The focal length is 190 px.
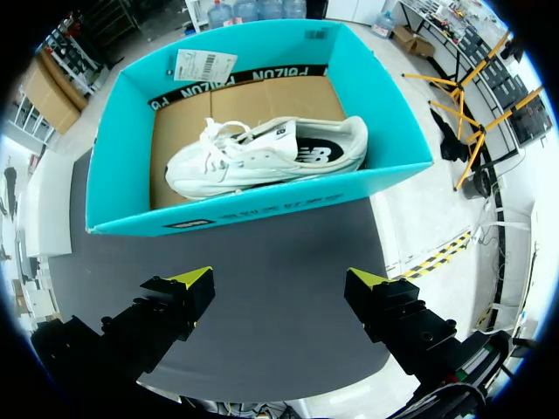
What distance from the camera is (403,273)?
100.3cm

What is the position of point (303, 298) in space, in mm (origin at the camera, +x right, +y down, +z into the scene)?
(38, 149, 267)

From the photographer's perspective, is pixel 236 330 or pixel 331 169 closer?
pixel 331 169

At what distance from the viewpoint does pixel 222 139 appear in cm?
21.5

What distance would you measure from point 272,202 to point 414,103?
1.95 m

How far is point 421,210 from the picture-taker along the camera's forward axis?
107.5cm

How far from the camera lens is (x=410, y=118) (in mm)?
156

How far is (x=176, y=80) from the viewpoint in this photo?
25.6 cm

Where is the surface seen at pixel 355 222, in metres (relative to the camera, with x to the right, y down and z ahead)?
(0.124, 0.028, 0.287)

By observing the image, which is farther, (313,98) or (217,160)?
(313,98)

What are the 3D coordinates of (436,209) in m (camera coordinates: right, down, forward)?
(1.238, 0.030, 1.078)

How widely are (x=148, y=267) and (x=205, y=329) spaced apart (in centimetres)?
15.6

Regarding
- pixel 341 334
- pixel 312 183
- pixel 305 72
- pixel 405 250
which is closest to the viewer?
pixel 312 183

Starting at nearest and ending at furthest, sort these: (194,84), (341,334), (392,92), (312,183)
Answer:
(312,183) → (392,92) → (341,334) → (194,84)

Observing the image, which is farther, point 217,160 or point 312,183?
point 217,160

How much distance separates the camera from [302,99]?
1.041 feet

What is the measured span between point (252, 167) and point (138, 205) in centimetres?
21.7

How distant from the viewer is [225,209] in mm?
166

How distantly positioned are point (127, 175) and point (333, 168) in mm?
304

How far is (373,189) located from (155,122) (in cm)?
43.4

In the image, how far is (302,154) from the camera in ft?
0.83

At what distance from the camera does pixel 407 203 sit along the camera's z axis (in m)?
1.08

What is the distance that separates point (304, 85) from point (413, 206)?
3.980ft
